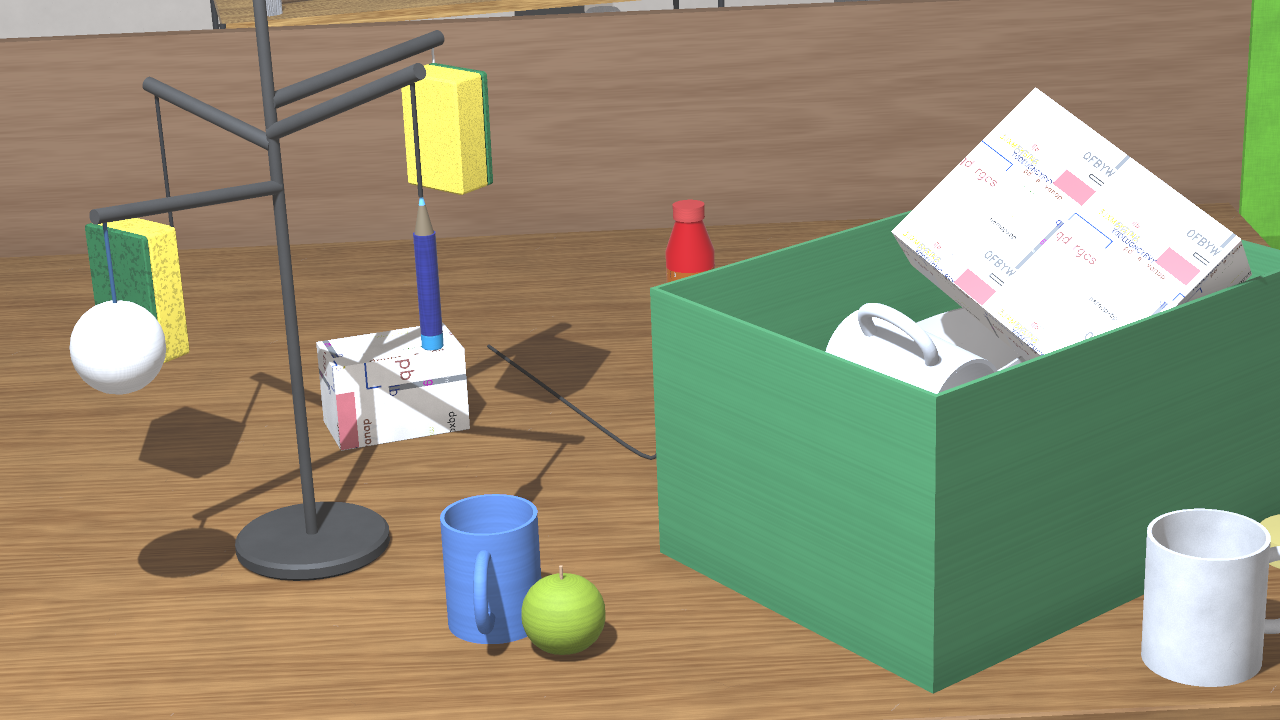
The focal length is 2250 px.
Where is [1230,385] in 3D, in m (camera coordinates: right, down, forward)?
(0.438, 0.019, 1.666)

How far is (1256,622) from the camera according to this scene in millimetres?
1532

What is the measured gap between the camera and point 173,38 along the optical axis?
2449mm

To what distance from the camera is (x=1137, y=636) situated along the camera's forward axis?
1.608 meters

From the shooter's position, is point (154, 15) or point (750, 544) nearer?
point (750, 544)

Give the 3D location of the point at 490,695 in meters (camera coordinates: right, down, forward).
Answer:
(-0.104, 0.234, 1.564)

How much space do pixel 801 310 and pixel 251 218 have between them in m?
0.938

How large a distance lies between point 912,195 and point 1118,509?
3.165ft

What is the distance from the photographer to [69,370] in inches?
86.23

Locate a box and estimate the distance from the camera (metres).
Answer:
(1063, 234), 1.673 metres

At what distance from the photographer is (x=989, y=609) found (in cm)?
155.7

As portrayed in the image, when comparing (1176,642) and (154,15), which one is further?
(154,15)

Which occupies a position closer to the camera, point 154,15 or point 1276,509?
point 1276,509

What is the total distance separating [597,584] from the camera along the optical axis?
67.60 inches

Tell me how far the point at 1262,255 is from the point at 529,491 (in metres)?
0.622

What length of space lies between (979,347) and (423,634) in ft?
1.708

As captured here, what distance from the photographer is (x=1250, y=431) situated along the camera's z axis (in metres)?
1.698

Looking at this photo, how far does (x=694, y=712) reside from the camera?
1532mm
